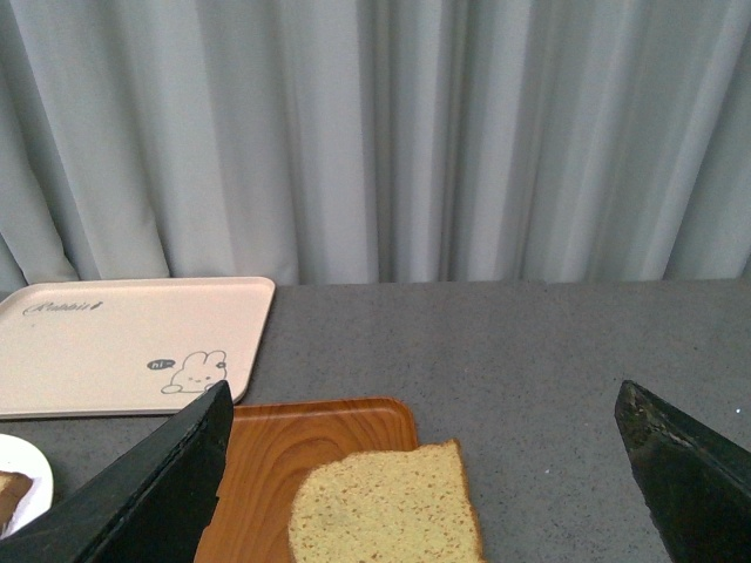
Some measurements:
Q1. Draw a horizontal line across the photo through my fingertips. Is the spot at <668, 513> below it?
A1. Yes

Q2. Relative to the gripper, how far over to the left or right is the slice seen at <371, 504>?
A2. 1.2 centimeters left

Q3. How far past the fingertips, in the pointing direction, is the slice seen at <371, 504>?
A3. 15.5 centimeters

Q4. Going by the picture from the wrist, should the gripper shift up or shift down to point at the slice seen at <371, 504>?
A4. Down

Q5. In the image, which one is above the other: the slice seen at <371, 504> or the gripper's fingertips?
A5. The gripper's fingertips

